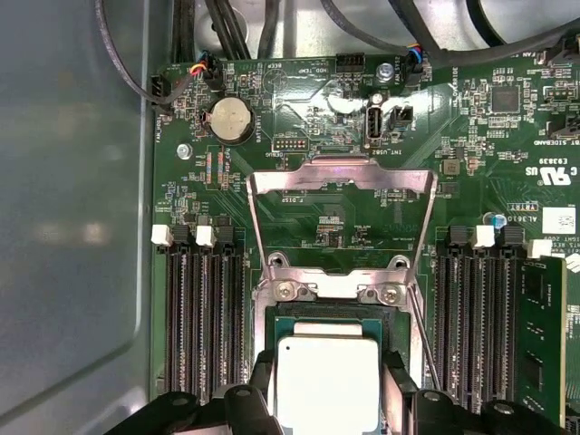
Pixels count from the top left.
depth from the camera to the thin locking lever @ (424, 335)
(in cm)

14.3 cm

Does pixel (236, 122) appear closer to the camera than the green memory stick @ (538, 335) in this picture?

No

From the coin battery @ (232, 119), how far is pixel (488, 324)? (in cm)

14.5 cm

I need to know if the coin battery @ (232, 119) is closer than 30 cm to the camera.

Yes

